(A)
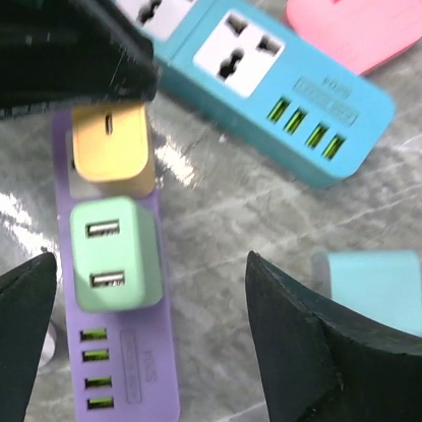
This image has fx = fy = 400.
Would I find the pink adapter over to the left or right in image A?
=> Right
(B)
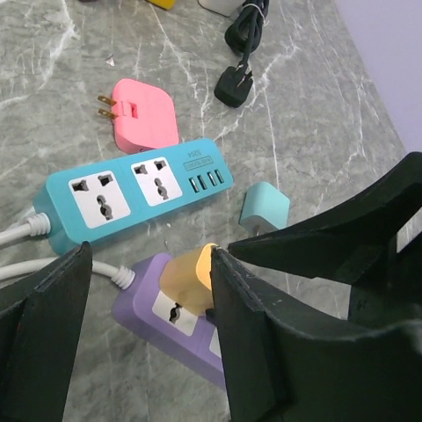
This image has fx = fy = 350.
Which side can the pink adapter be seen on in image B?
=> Left
